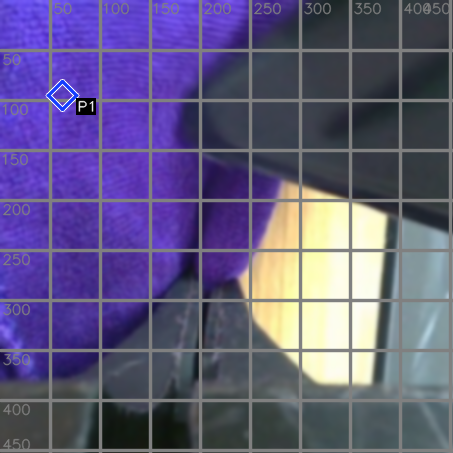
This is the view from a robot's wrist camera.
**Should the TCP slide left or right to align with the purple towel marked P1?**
Left.

